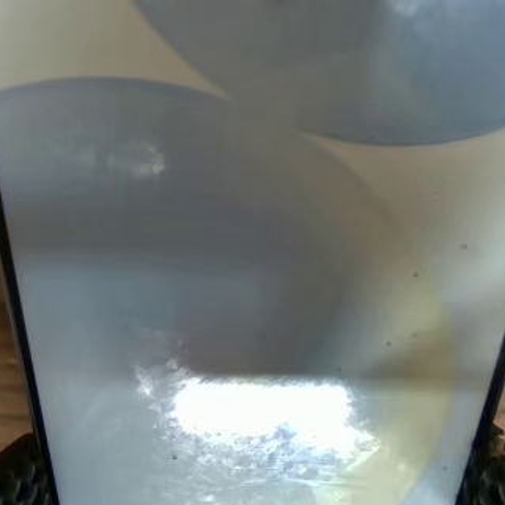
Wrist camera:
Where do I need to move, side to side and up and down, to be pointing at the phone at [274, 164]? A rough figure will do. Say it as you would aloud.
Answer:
Right by five millimetres and up by fifty-eight millimetres
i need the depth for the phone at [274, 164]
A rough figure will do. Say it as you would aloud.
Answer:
Sixty-four millimetres
